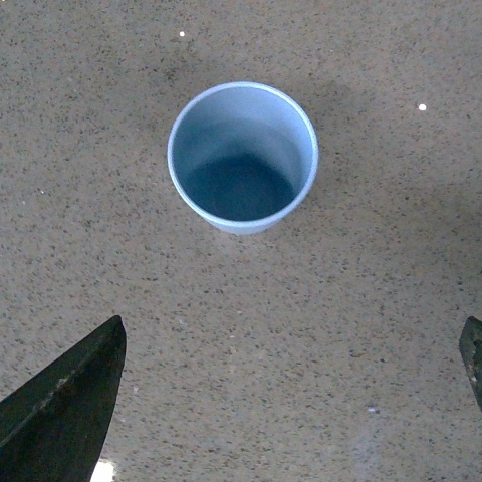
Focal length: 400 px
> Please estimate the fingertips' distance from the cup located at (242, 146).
8.0 in
